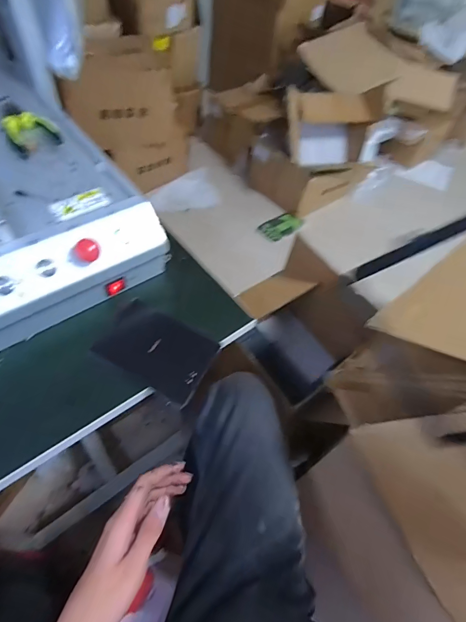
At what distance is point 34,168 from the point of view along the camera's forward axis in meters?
0.473

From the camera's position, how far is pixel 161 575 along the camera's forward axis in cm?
52.1

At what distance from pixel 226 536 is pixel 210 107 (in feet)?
7.316

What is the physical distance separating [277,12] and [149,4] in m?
0.751

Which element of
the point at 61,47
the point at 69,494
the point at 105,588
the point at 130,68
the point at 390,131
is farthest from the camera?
the point at 390,131

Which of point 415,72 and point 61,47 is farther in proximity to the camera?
point 415,72

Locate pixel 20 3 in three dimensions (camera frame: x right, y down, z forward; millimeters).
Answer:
(-341, -493, 532)

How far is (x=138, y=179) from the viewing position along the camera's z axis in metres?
1.752

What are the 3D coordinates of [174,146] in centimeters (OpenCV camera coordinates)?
(-29.1, -81.7, 168.3)

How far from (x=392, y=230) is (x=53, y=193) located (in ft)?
6.456

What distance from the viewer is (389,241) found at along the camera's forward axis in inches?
78.39

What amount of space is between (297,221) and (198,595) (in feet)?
5.500

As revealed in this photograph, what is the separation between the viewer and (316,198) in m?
1.801

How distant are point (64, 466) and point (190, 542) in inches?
27.88

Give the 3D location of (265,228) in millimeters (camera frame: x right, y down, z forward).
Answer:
(169, -438, 1806)

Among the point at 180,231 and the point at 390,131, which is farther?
the point at 390,131

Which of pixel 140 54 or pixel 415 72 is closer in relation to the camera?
pixel 140 54

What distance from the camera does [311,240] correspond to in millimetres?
1939

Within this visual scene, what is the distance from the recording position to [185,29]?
1.684m

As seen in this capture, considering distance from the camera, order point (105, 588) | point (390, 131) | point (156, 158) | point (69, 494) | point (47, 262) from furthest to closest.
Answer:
point (390, 131)
point (156, 158)
point (69, 494)
point (47, 262)
point (105, 588)

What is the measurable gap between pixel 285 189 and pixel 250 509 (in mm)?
1586

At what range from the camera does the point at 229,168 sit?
2076 mm

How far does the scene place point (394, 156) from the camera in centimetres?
215.9
